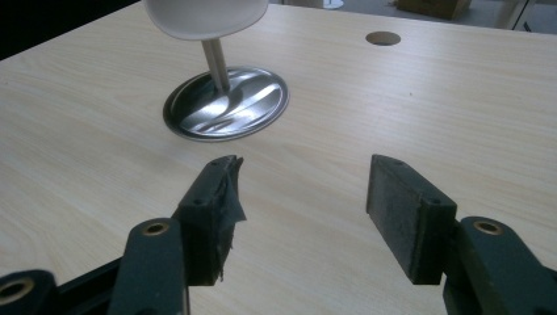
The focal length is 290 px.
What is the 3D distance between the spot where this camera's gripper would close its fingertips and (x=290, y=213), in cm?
12.1

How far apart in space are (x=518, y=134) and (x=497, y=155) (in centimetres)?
3.9

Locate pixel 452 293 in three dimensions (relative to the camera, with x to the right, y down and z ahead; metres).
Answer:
(0.041, 0.032, 0.067)

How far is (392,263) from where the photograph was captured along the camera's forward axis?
7.63 inches

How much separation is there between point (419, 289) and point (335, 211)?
7.5 centimetres

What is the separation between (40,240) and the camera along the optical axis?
0.231 meters

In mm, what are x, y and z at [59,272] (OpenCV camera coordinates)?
(-163, 86, 211)

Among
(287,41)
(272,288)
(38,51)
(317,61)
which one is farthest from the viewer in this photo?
(38,51)

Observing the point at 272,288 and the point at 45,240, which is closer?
the point at 272,288

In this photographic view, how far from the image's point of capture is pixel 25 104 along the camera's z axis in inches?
14.78

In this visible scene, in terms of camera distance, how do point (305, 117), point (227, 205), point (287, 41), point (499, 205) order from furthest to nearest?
point (287, 41) > point (305, 117) > point (499, 205) > point (227, 205)

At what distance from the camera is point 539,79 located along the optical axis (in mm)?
316

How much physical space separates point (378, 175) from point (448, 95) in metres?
0.275

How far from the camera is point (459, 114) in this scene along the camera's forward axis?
11.30 inches

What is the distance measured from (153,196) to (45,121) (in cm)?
21.2

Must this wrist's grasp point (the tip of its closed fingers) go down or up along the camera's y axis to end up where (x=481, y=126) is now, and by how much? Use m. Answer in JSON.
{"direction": "up", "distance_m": 0.036}

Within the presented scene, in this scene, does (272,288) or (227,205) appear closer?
(227,205)

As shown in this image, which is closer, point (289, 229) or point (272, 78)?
point (289, 229)

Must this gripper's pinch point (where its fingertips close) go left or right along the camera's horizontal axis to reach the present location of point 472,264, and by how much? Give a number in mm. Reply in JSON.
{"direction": "right", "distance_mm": 32}

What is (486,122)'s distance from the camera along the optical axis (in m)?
0.276

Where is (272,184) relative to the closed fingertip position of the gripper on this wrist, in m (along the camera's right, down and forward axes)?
(-0.014, 0.017, 0.137)

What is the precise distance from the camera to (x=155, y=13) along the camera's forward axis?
236 mm

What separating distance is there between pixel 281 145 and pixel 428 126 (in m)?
0.146

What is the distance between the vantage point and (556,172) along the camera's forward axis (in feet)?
0.756

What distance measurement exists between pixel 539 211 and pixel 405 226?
0.674ft

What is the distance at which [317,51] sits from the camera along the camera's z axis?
1.314 ft

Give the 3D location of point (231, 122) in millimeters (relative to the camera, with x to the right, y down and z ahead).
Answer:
(-49, -37, 304)
